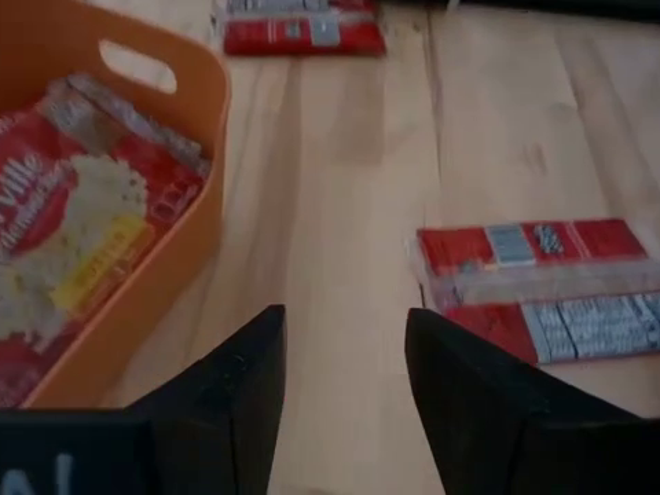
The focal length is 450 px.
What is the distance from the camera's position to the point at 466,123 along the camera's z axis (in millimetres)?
404

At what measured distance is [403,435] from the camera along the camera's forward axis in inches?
9.75

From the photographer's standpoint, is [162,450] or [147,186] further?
[147,186]

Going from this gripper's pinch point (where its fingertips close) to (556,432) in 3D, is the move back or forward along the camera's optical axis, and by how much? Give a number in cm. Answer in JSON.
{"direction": "back", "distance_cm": 5.6}

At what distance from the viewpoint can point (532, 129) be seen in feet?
1.330

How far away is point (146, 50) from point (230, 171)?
4.25 inches

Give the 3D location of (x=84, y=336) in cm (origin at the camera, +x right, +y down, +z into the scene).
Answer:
(-10.7, 3.9, 18.8)

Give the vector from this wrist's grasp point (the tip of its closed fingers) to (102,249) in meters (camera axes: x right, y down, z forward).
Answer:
(-0.118, -0.019, 0.104)

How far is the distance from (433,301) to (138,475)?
0.908 ft

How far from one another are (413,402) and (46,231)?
0.216 m

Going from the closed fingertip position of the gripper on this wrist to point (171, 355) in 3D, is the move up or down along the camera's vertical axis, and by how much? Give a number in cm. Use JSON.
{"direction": "down", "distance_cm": 4.4}

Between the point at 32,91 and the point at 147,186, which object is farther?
the point at 32,91

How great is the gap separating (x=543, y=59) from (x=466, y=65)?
8.7cm

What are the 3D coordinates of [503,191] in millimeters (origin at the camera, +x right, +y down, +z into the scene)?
(138, -44, 360)

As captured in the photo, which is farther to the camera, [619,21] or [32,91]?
[619,21]

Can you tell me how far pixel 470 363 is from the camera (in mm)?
75

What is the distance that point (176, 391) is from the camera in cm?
6.4

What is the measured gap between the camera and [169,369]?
0.835 feet

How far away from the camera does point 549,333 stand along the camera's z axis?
28.3 centimetres

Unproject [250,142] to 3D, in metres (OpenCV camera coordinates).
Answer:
(-0.065, -0.087, 0.365)

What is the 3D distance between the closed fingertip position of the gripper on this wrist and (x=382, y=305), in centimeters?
18.6

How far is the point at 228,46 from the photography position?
425 millimetres

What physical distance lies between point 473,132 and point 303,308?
0.752 feet

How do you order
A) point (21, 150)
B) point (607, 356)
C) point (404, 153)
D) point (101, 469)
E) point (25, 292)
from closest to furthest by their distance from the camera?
point (101, 469)
point (25, 292)
point (21, 150)
point (607, 356)
point (404, 153)

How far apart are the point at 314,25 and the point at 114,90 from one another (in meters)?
0.243

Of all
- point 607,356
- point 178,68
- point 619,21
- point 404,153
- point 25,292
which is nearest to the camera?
point 25,292

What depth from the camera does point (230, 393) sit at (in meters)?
0.063
